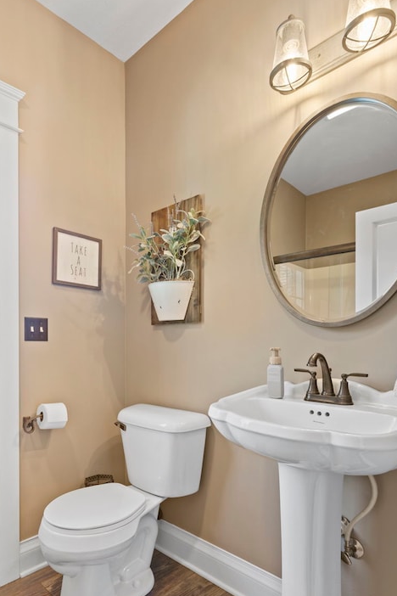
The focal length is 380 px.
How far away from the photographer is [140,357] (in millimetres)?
2109

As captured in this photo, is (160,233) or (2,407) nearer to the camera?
(2,407)

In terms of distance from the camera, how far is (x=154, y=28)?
217 centimetres

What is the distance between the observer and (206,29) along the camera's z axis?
1946mm

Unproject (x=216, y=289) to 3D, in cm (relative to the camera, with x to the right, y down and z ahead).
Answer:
(8, -3, 178)

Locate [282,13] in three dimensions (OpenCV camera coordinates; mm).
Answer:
(327, -1119, 1661)

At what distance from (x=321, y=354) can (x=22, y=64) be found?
1.88 metres

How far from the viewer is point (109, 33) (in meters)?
2.16

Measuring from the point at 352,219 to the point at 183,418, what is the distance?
1.04 m

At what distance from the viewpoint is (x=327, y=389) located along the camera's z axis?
1.31 metres

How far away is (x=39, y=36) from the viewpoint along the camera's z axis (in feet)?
6.36

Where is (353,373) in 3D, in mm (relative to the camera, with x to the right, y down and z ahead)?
(515, 260, 1299)

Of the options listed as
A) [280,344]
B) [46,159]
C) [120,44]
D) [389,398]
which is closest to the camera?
[389,398]

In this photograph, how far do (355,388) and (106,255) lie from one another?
145 cm

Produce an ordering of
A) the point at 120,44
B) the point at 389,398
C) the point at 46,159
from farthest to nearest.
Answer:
the point at 120,44
the point at 46,159
the point at 389,398

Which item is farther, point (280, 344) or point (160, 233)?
point (160, 233)

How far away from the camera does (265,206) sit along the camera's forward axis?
5.30ft

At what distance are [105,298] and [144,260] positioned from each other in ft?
1.25

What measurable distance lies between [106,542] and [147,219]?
61.6 inches

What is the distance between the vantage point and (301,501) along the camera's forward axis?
3.62 feet

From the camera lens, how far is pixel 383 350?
4.22ft

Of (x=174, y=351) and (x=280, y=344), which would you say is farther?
(x=174, y=351)

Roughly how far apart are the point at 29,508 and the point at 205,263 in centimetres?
143
